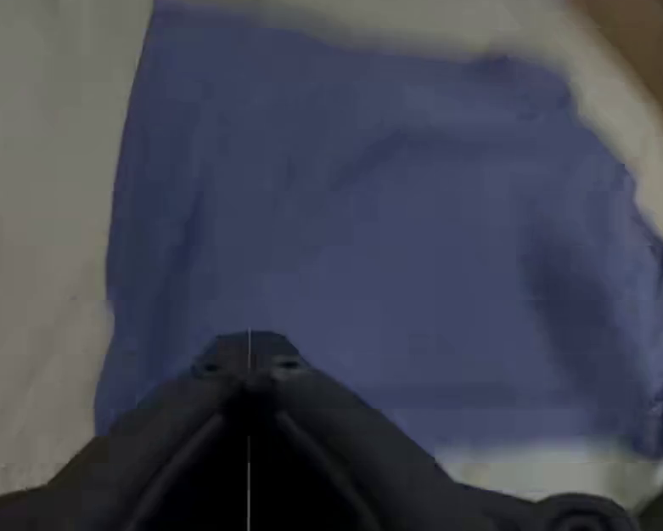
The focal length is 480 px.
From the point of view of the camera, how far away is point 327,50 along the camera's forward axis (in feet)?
1.722

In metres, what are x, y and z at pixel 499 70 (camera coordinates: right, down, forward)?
(0.260, -0.274, 0.656)

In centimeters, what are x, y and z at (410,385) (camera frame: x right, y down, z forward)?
(5.8, 8.7, 34.7)

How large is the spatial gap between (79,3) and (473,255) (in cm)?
48.6

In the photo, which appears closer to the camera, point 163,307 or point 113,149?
point 163,307

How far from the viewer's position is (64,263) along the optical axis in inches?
11.37

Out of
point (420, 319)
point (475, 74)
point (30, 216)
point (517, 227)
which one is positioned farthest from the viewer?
point (475, 74)

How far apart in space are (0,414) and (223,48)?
1.323 ft

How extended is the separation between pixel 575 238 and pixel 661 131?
56.3 cm

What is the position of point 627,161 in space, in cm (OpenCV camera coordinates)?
(47.5, -13.2, 67.5)

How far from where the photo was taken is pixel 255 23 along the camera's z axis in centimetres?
50.5

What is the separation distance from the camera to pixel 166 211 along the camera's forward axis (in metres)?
0.338

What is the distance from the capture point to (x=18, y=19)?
1.229ft

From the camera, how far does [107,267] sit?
0.985 feet

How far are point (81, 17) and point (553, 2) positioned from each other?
44.37 inches

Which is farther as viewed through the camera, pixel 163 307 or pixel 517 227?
pixel 517 227

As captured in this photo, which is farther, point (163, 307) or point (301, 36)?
point (301, 36)

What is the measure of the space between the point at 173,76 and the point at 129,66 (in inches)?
1.77

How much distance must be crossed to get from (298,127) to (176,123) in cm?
11.5

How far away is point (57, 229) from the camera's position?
0.297 metres

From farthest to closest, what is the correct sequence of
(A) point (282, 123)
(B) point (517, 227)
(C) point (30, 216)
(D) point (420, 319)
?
(B) point (517, 227)
(A) point (282, 123)
(D) point (420, 319)
(C) point (30, 216)

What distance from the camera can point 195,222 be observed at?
0.343 m

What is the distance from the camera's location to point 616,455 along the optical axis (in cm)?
39.1
